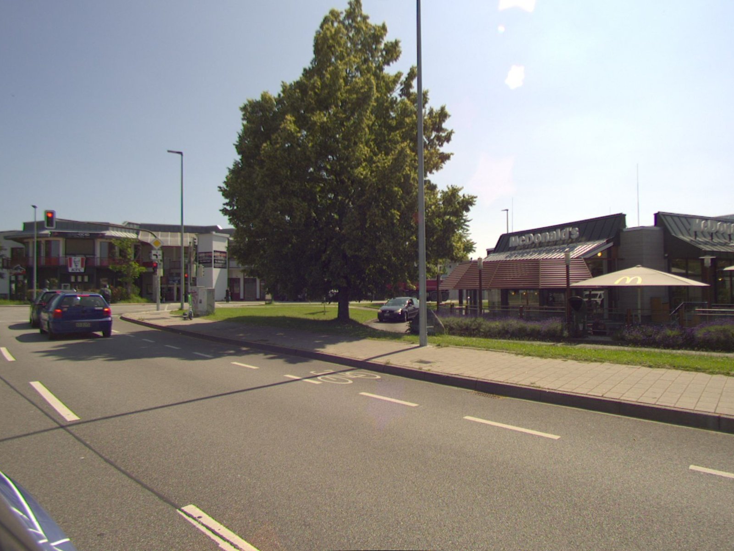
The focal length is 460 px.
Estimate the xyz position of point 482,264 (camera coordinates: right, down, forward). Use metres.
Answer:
(6.10, -0.57, 23.92)

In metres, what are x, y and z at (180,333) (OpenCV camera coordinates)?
(-6.22, 1.86, 15.61)

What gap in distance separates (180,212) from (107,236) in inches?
1211

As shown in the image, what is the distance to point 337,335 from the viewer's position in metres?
12.9

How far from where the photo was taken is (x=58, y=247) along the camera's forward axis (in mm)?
51074

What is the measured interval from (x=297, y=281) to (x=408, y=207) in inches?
219

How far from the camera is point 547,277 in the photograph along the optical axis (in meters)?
21.1

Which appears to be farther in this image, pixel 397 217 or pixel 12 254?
pixel 12 254

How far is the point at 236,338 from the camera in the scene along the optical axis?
13.2 m

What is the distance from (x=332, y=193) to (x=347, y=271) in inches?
154

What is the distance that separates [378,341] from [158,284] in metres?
50.0

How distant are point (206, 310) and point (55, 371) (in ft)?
43.3

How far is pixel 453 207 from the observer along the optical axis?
14.6 metres

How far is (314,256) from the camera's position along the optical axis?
18.2 meters

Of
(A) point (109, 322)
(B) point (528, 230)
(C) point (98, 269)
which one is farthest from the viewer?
(C) point (98, 269)

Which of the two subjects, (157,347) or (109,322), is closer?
(157,347)

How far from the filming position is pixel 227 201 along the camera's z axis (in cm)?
1480

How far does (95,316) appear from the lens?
14.1 m

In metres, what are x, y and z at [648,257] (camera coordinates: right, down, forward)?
(13.55, -0.82, 21.44)

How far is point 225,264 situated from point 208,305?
35.4 meters

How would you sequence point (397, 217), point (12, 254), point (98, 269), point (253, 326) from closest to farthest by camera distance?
point (397, 217) < point (253, 326) < point (98, 269) < point (12, 254)

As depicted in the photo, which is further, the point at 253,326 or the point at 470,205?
the point at 253,326

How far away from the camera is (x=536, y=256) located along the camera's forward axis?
25.3 metres
